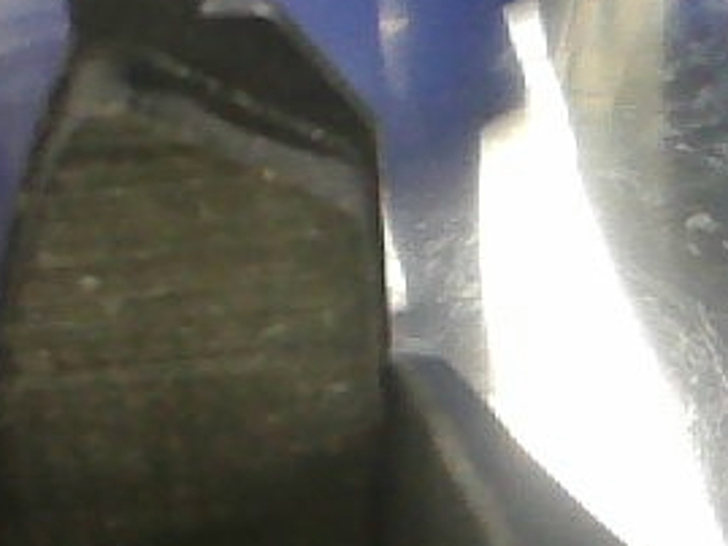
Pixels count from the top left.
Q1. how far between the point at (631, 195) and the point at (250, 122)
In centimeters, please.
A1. Estimated: 43.9cm.

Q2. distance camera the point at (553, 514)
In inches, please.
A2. I'd say 3.8in.

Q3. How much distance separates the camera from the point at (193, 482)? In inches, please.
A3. 4.4in.

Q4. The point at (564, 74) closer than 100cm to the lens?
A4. Yep

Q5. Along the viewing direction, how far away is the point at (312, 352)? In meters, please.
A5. Around 0.110m.

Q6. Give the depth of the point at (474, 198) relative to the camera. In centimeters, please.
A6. The camera is 51.4cm from the point at (474, 198).

